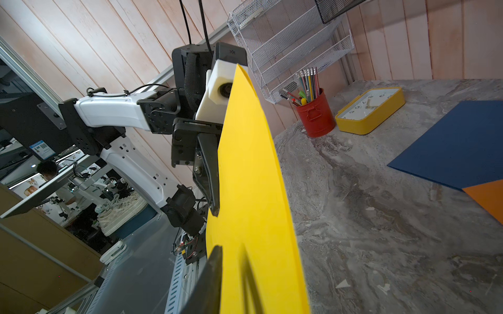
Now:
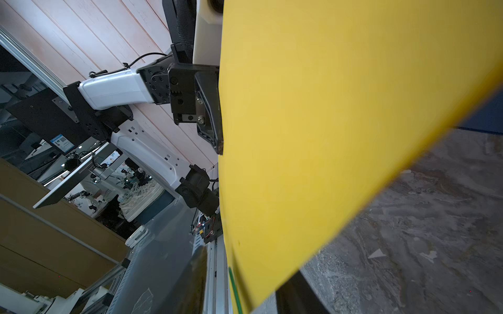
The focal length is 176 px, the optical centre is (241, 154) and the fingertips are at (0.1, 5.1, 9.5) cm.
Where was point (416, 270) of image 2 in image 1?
[373, 301]
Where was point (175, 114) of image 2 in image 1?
[174, 161]
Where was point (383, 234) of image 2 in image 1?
[349, 266]
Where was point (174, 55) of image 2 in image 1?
[176, 98]
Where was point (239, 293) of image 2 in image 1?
out of view
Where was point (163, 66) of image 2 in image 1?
[164, 104]
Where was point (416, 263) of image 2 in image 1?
[373, 294]
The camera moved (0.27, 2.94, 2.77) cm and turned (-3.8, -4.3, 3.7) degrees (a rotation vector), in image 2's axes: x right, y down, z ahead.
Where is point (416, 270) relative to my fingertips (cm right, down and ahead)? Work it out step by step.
In image 1: (373, 301)
Lens distortion: small
Without the rotation = (373, 301) rotated by (3.8, 4.3, -3.7) degrees = (396, 281)
Parallax in x = 396 - 416 = -20 px
Pixels from centre = 396 - 241 = 155 px
Depth = (focal length × move right - pixels from centre × move ahead) / parallax = (176 × 0.27 - 155 × 2.77) / (-20) = (47.52 - 429.35) / (-20) = -381.83 / (-20) = 19.1 cm
Right of the camera ≈ 19.1 cm
Down from the camera ≈ 11.8 cm
Offset = (right, down, depth) - fingertips = (19.1, 11.8, 19.1) - (0.1, 5.1, 9.5) = (19.0, 6.7, 9.6) cm
Is that point where the fingertips would close? no
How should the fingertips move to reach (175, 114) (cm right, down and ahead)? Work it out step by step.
In image 1: (174, 161)
Lens distortion: small, but non-square pixels can throw off triangulation
Depth ≈ 20.8 cm
Right of the camera ≈ -7.8 cm
Down from the camera ≈ -4.5 cm
Offset = (right, down, depth) - fingertips = (-7.8, -4.5, 20.8) - (0.1, 5.1, 9.5) = (-7.9, -9.6, 11.3) cm
Is that point where the fingertips would close? no
